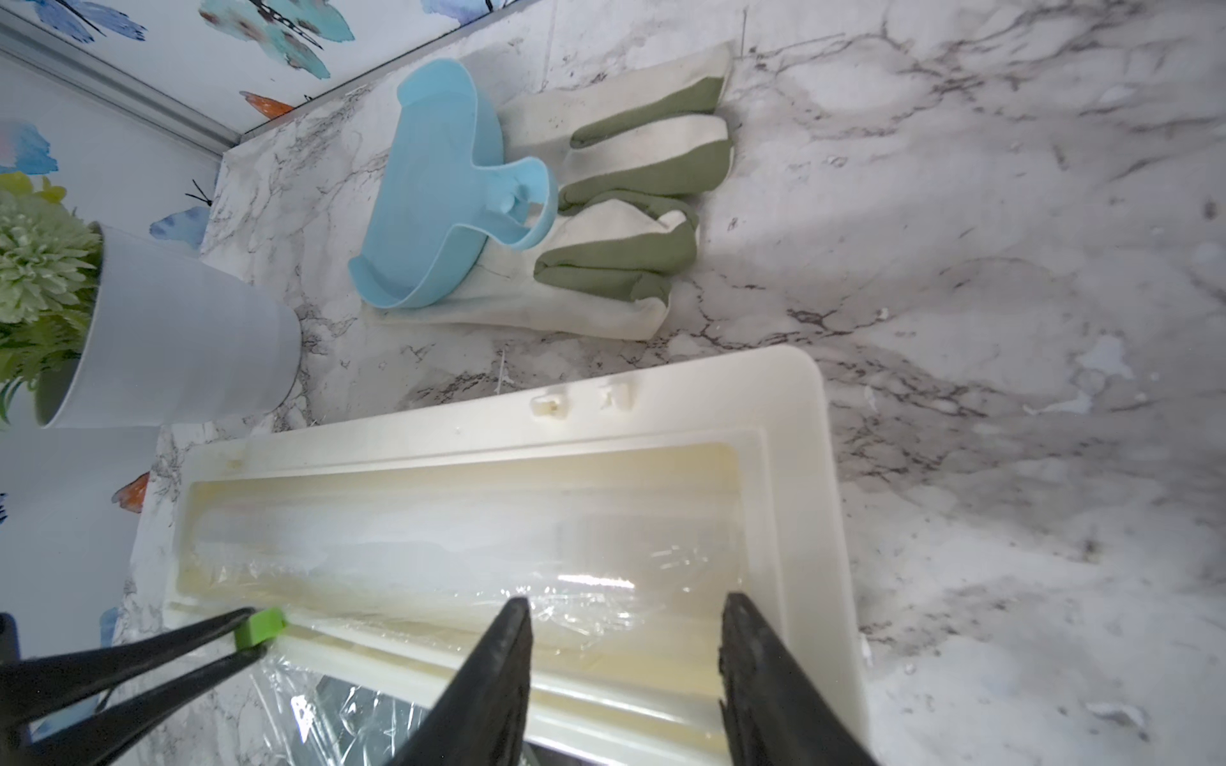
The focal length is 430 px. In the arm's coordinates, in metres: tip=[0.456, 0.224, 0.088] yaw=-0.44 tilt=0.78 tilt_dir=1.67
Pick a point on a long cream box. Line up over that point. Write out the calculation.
Long cream box: pixel (464, 430)
Going straight down, the gripper lands at: (716, 554)
Offset right in the picture ≈ -0.054 m
Offset up in the picture ≈ 0.042 m
Picture right, in the arm's axes = (cos(yaw), sin(yaw)) = (cos(-0.44), sin(-0.44)) = (0.905, -0.426)
Picture up, in the arm's axes = (-sin(yaw), cos(yaw)) = (0.426, 0.905)
Move = offset right × picture right + offset up × picture up = -0.054 × (0.905, -0.426) + 0.042 × (0.426, 0.905) = (-0.031, 0.061) m
Goal = tip + move = (0.456, 0.224) + (-0.031, 0.061) = (0.425, 0.285) m
Length of the move = √((-0.031)² + 0.061²) = 0.068 m
Lined up before the move (within 0.02 m)? 0.068 ≥ 0.02, so no
